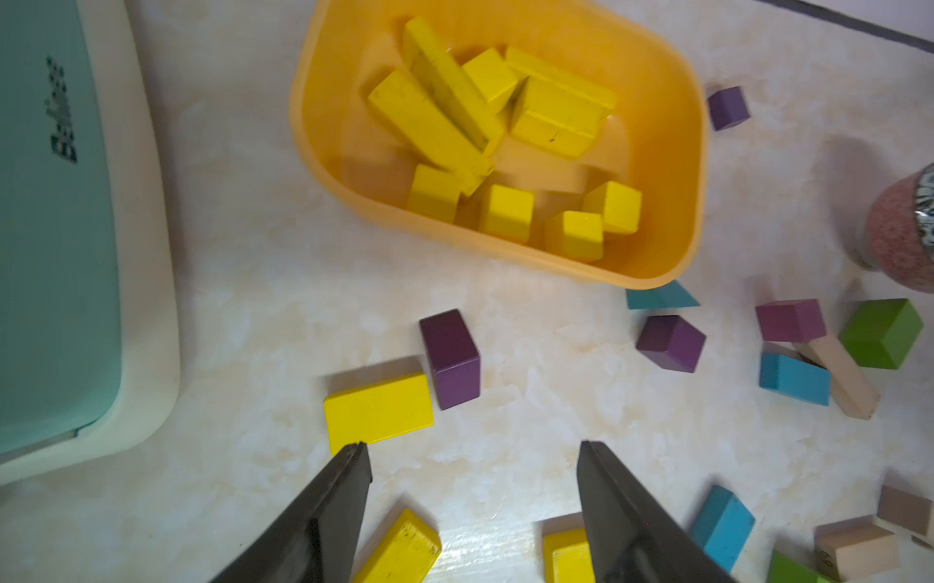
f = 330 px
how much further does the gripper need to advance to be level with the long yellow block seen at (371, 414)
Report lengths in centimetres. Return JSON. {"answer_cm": 7.6}
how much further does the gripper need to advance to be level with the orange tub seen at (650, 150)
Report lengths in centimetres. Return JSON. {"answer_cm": 20.9}
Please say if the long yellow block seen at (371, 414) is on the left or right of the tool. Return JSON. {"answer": "left"}
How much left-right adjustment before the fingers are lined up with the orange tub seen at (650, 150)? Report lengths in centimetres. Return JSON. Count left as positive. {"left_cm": -14.1}
